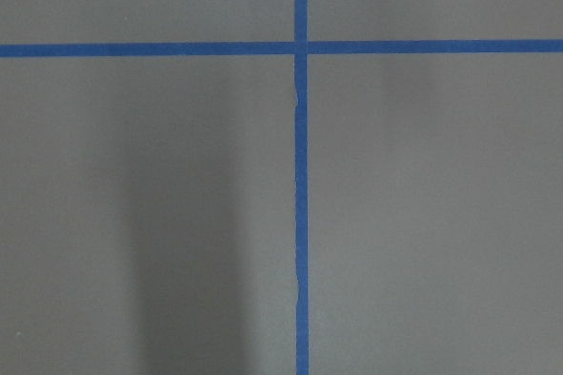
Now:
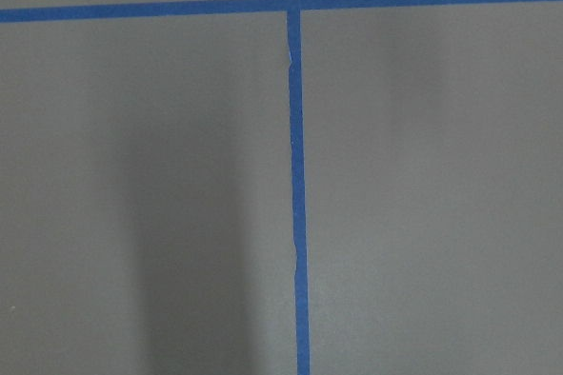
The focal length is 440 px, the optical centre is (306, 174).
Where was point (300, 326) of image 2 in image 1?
[299, 358]
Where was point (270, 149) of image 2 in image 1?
[274, 186]
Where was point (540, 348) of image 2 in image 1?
out of view
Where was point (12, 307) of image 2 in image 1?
[16, 335]
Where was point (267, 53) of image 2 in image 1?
[274, 94]
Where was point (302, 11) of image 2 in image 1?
[309, 55]
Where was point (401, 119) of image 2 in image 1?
[401, 160]
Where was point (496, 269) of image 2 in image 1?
[490, 306]
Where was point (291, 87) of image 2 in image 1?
[296, 126]
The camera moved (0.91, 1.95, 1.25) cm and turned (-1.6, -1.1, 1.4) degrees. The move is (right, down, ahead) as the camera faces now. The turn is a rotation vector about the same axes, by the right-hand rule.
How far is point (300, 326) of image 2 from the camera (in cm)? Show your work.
Same point in image 1: (299, 358)
Lens distortion: small
With the camera's turn undone = (299, 358) rotated by (1.6, 1.1, -1.4) degrees = (312, 344)
Shift in y = 344 − 326 = 18 px
Pixels from centre = 344 − 174 = 170 px
Depth = (focal length × move down − pixels from centre × move ahead) ÷ shift = (440 × 1.95 − 170 × 1.25) ÷ 18 = (858 − 212.5) ÷ 18 = 645.5 ÷ 18 = 35.9 cm
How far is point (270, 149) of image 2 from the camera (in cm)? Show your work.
Same point in image 1: (274, 186)
Lens distortion: small
With the camera's turn undone = (274, 186) rotated by (1.6, 1.1, -1.4) degrees = (283, 174)
Shift in y = 174 − 149 = 25 px
Pixels from centre = 174 − 174 = 0 px
Depth = (focal length × move down − pixels from centre × move ahead) ÷ shift = (440 × 1.95 − 0 × 1.25) ÷ 25 = (858 − 0) ÷ 25 = 858 ÷ 25 = 34.3 cm
